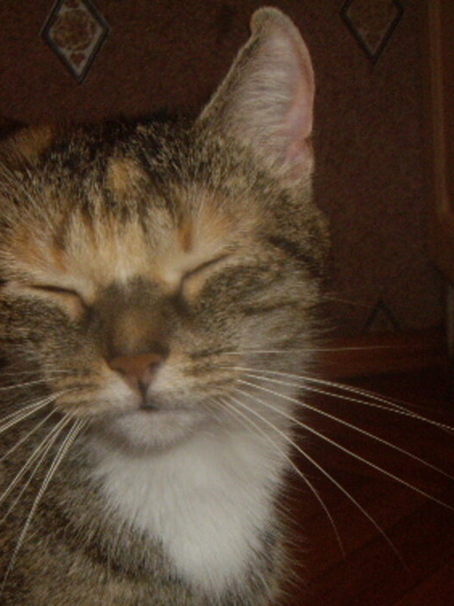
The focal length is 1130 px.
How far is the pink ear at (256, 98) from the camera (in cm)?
37.7
